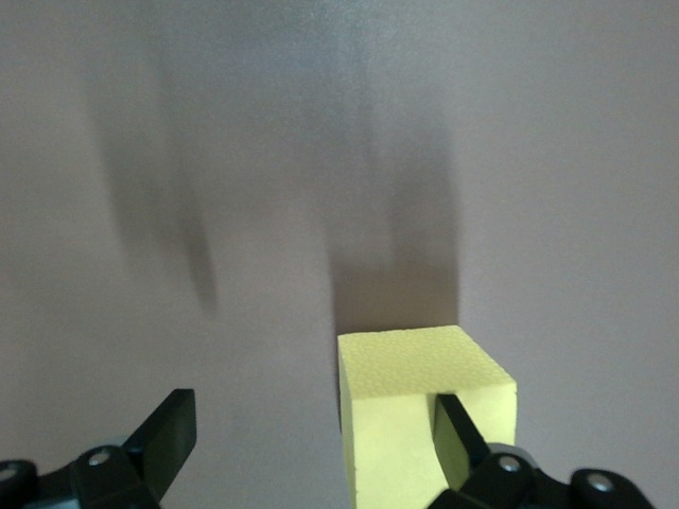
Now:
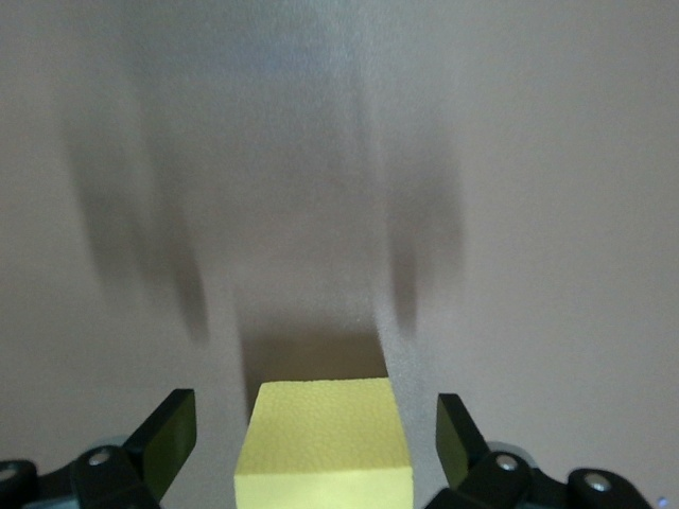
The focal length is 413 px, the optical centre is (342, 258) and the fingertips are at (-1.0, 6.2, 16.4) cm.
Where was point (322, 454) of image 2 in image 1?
[428, 381]
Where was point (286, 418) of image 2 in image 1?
[377, 358]
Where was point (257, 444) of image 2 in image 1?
[361, 377]
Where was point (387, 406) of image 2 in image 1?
[468, 344]
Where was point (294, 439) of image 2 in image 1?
[394, 371]
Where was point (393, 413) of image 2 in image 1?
[476, 348]
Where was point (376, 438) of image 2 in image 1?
[470, 366]
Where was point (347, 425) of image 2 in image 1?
[438, 359]
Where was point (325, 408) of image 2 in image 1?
[410, 349]
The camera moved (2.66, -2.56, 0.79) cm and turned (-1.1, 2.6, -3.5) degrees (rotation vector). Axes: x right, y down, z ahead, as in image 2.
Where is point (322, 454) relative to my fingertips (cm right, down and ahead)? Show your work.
Match in image 1: (428, 381)
Lens distortion: small
With the camera's turn undone = (428, 381) rotated by (1.1, -2.6, 3.5) degrees = (401, 376)
Parallax in x = 401 - 322 = 79 px
Pixels from centre = 401 - 342 = 59 px
Depth = (focal length · move right - pixels from centre · move ahead) / parallax = (413 · 2.66 - 59 · 0.79) / 79 = (1098.58 - 46.61) / 79 = 1051.97 / 79 = 13.3 cm
Right of the camera = (x - centre x) · depth / focal length = (322 - 342) · 13.3 / 413 = -0.6 cm
Down from the camera = (y - centre y) · depth / focal length = (454 - 258) · 13.3 / 413 = 6.3 cm
Offset = (right, down, depth) - fingertips = (-0.6, 6.3, 13.3) - (-1.0, 6.2, 16.4) = (0.4, 0.1, -3.1) cm
Would the fingertips close on that exact spot? maybe
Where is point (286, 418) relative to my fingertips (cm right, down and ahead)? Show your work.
Match in image 1: (377, 358)
Lens distortion: small
With the camera's turn undone = (377, 358) rotated by (1.1, -2.6, 3.5) degrees = (352, 351)
Parallax in y = 351 - 418 = -67 px
Pixels from centre = 351 - 258 = 93 px
Depth = (focal length · move down - pixels from centre · move ahead) / parallax = (413 · (-2.56) - 93 · 0.79) / (-67) = (-1057.28 - 73.47) / (-67) = -1130.75 / (-67) = 16.9 cm
Right of the camera = (x - centre x) · depth / focal length = (286 - 342) · 16.9 / 413 = -2.3 cm
Down from the camera = (y - centre y) · depth / focal length = (418 - 258) · 16.9 / 413 = 6.5 cm
Offset = (right, down, depth) - fingertips = (-2.3, 6.5, 16.9) - (-1.0, 6.2, 16.4) = (-1.3, 0.3, 0.5) cm
Would the fingertips close on that exact spot? yes
